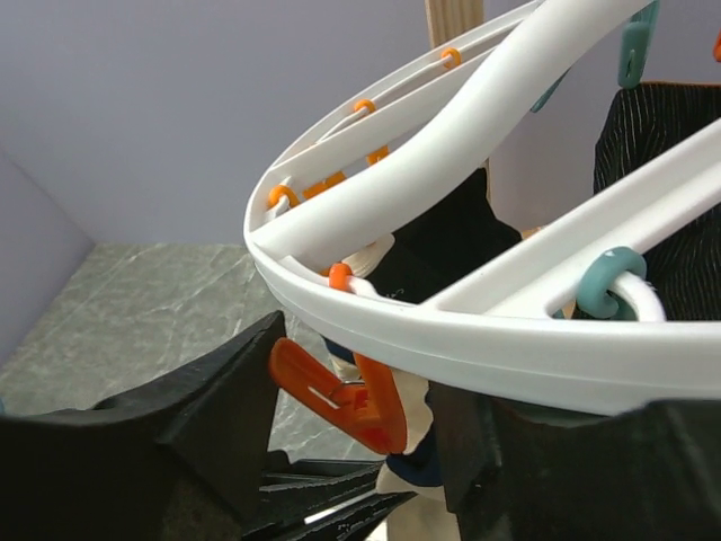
**between the point at (420, 479) and the point at (65, 77) which is further from camera
1: the point at (420, 479)
2: the point at (65, 77)**
2

**How much distance separates the camera from the point at (339, 83)?
1: 39.6 inches
2: 22.0 inches
3: 71.4 inches**
2

**Guess how far the point at (116, 282) is from the lens.
1: 68.9 inches
2: 136.0 inches
3: 34.9 inches**
3

**Tell me whether the point at (383, 495) is closer to the camera than the point at (507, 398).
1: Yes
2: No**
2

**If you measured straight from the point at (339, 83) to the point at (116, 282) with a ruler, what would you get?
1: 48.5 inches
2: 24.9 inches**
2

**Quick sanity check: the point at (295, 87) more than 9.5 inches out from the camera?
1: Yes
2: No**
1

